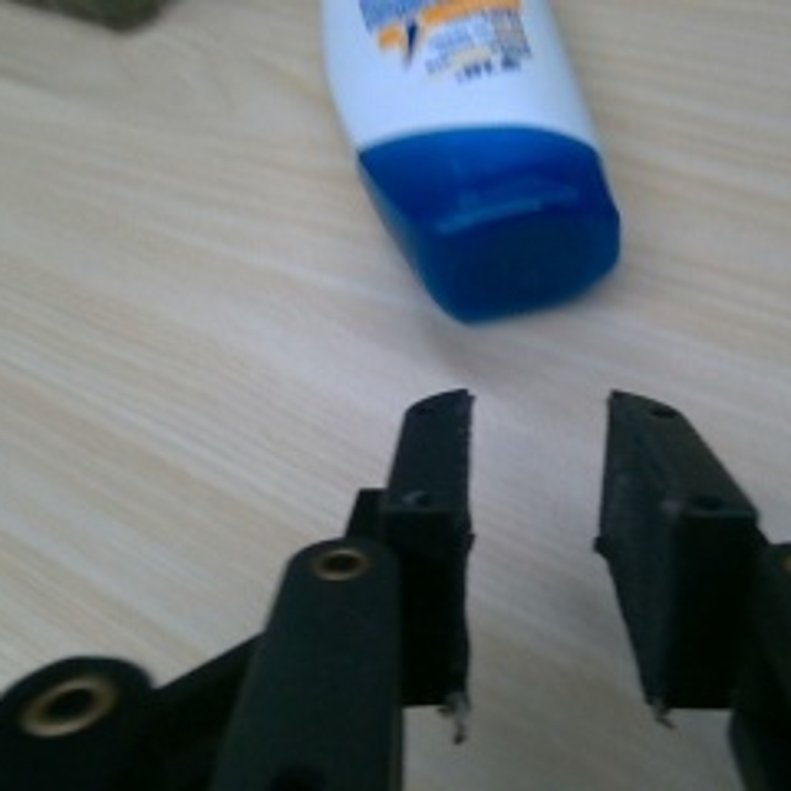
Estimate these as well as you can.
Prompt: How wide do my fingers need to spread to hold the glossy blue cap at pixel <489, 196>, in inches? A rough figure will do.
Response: 2 inches.

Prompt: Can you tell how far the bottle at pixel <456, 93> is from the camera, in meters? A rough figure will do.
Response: 0.15 meters.

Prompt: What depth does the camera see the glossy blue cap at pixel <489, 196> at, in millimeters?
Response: 141 millimeters.

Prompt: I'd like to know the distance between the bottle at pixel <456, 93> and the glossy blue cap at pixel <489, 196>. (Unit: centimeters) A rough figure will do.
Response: 3 centimeters.

